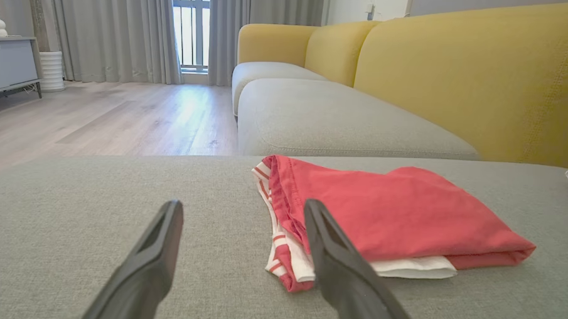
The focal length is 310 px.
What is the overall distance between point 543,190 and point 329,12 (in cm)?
332.4

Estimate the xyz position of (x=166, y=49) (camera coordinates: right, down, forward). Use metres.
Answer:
(-1.368, -1.281, 3.506)

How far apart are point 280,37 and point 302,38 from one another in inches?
7.20

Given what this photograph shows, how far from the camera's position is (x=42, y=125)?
68.70 inches

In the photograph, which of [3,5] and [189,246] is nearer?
[189,246]

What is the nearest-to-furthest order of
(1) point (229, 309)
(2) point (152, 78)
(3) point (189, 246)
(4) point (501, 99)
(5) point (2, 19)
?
(1) point (229, 309)
(3) point (189, 246)
(4) point (501, 99)
(5) point (2, 19)
(2) point (152, 78)

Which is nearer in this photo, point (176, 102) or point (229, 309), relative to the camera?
point (229, 309)

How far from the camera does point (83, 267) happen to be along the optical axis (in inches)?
8.60

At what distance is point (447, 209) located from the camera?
0.952ft

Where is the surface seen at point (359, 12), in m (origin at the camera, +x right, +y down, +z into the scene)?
(0.575, -1.139, 2.560)

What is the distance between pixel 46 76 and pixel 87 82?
74.8cm

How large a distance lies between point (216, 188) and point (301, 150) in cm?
35.5

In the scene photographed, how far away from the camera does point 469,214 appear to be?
29.1cm

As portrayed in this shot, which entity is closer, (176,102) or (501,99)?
(501,99)

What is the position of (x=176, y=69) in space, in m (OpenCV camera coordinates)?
(-1.272, -1.076, 3.588)

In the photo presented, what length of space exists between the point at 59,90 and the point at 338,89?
2.844 metres

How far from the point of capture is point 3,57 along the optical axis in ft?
6.428

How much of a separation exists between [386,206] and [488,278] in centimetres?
9.6

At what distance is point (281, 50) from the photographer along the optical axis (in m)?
2.793

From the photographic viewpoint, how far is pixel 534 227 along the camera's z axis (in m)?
0.345

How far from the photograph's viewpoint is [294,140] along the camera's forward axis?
70.5 centimetres

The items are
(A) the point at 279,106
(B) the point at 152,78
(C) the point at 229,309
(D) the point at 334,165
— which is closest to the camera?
(C) the point at 229,309

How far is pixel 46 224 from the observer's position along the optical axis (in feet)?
0.857
